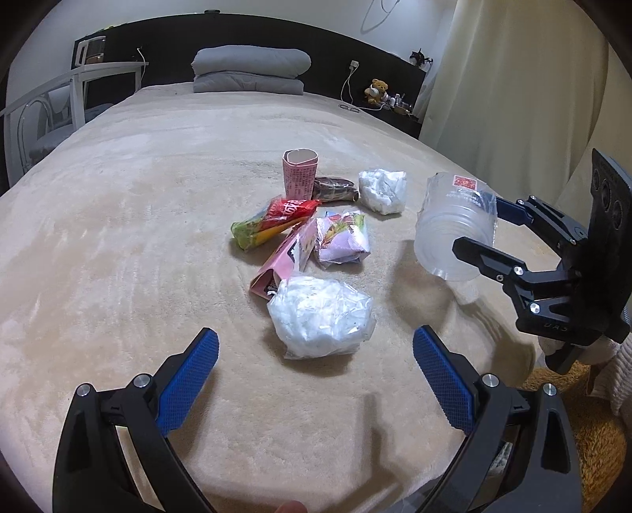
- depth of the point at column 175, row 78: 109.8 cm
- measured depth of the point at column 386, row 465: 10.9 cm
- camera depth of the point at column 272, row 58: 99.4 cm
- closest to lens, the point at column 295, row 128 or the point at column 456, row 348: the point at column 456, row 348
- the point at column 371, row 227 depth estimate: 24.8 cm
